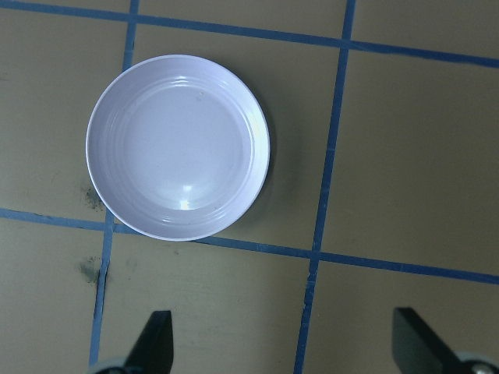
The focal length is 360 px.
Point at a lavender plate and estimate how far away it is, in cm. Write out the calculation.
Position in the image: (177, 147)
Edge pixels: (178, 54), (178, 241)
Size in pixels = 241 − 54 = 187 px
True size ≈ 20.2 cm
Depth = focal length × true size / size in pixels = 360 × 20.2 / 187 = 38.9 cm
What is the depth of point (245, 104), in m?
0.40
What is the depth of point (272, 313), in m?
0.42
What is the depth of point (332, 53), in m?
0.41
